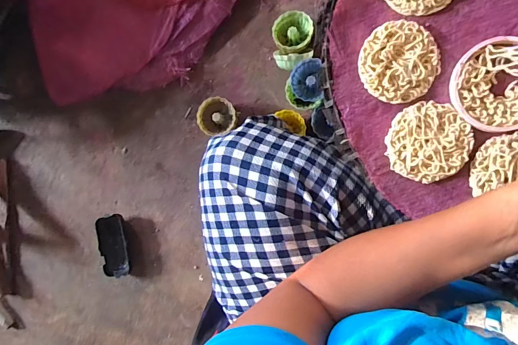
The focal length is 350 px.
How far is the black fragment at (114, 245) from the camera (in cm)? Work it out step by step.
Endpoints: (109, 215), (118, 277)
True size ~ 11.5 cm
Size in pixels = sqrt((118 - 109)**2 + (277 - 215)**2) = 63 px
Depth = focal length * true size / size in pixels = 350 * 11.5 / 63 = 63.9 cm
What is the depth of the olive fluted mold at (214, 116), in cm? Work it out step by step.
Endpoints: (196, 116), (238, 116)
True size ~ 7.0 cm
Size in pixels = 238 - 196 = 42 px
Depth = focal length * true size / size in pixels = 350 * 7.0 / 42 = 58.3 cm
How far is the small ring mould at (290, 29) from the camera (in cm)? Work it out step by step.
Endpoints: (271, 30), (314, 30)
True size ~ 6.9 cm
Size in pixels = 314 - 271 = 43 px
Depth = focal length * true size / size in pixels = 350 * 6.9 / 43 = 56.2 cm
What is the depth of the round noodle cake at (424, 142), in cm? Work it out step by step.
Endpoints: (384, 141), (474, 141)
True size ~ 8.9 cm
Size in pixels = 474 - 384 = 90 px
Depth = focal length * true size / size in pixels = 350 * 8.9 / 90 = 34.6 cm
